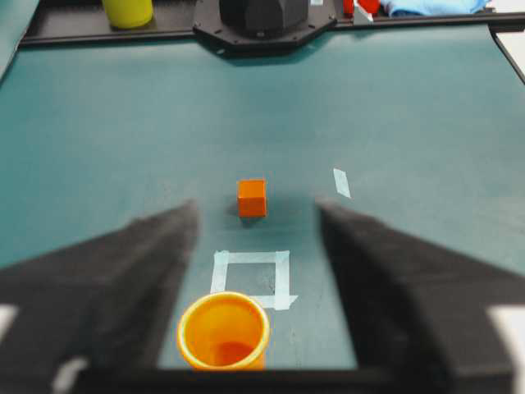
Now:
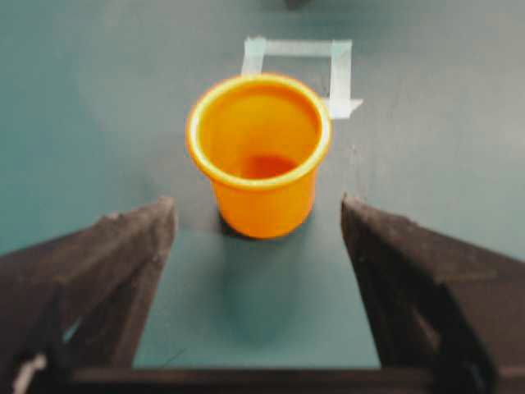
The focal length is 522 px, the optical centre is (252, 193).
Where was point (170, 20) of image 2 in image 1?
hidden
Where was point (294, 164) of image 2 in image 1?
[249, 348]
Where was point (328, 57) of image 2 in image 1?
[273, 263]
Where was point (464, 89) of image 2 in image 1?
hidden
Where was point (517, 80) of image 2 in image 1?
hidden
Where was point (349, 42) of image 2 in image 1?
[288, 251]
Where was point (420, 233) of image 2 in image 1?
on the gripper
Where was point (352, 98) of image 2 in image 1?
[290, 293]
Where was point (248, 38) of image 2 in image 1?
[216, 252]
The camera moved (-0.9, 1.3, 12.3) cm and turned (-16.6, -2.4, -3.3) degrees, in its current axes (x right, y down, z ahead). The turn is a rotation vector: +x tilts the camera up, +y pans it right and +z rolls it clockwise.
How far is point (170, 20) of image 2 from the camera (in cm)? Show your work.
Match in image 1: hidden, so can't triangulate
Estimated depth ≈ 33.3 cm
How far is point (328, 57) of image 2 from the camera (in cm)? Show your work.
Match in image 1: (273, 263)
Lens distortion: small
Without the rotation = (273, 263) rotated by (16.6, 2.4, 3.3) degrees = (295, 112)
Disparity in y = 112 - 57 = 55 px
Pixels from centre = 112 - 193 = -81 px
Depth = (focal length * move down - pixels from centre * move ahead) / disparity = (522 * 1.3 - (-81) * 12.3) / 55 = (678.6 - (-996.3)) / 55 = 1674.9 / 55 = 30.5 cm
